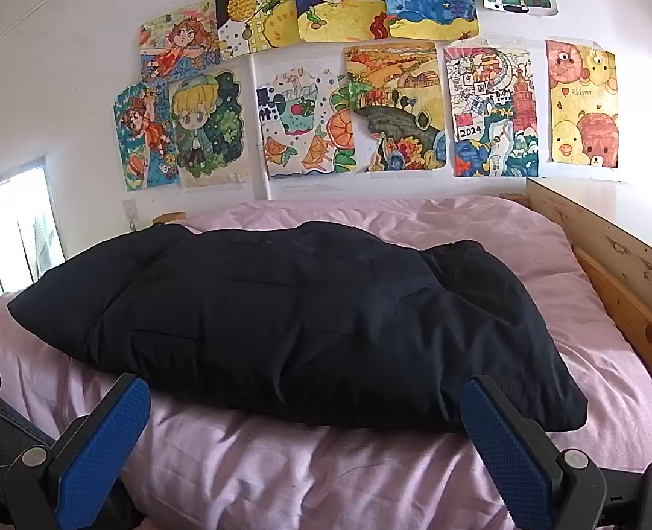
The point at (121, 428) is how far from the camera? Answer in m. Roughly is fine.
The point at (121, 428) sits about 0.08 meters away.
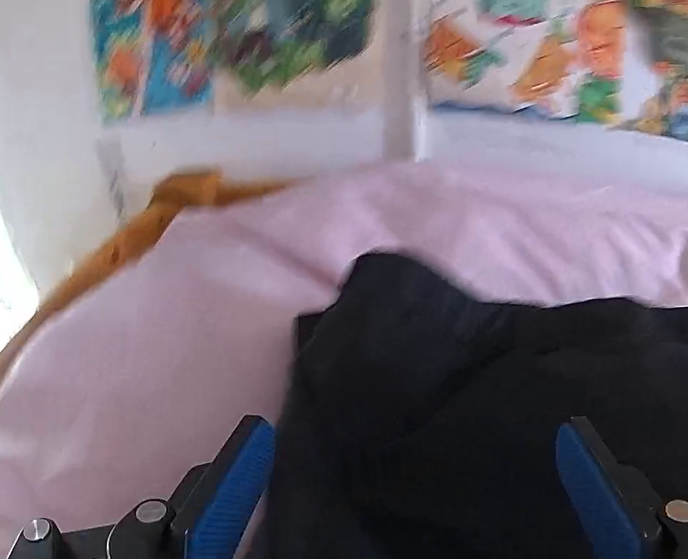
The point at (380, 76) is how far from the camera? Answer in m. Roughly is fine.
The point at (380, 76) sits about 0.54 meters away.
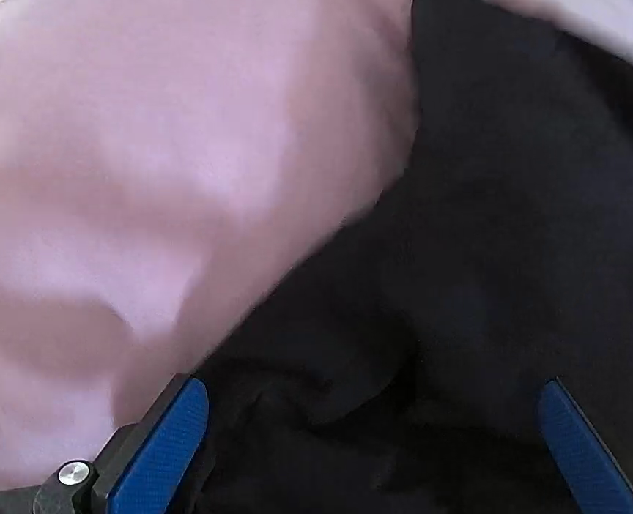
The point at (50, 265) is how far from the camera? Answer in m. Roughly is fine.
The point at (50, 265) sits about 0.13 meters away.
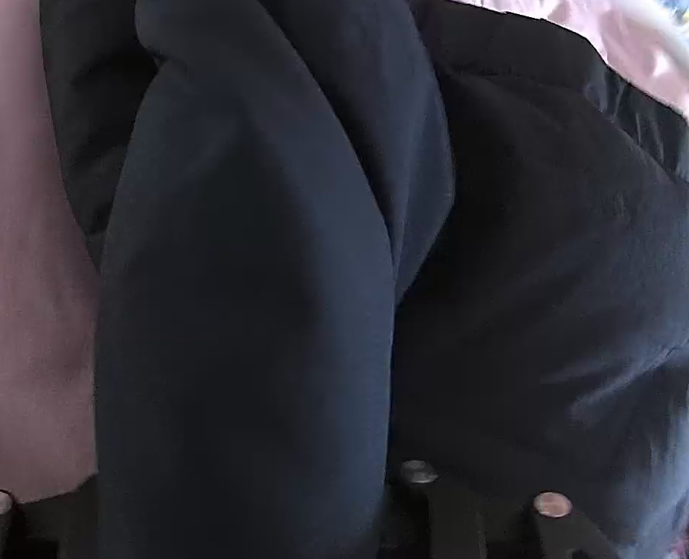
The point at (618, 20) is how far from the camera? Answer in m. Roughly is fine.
The point at (618, 20) sits about 0.40 meters away.
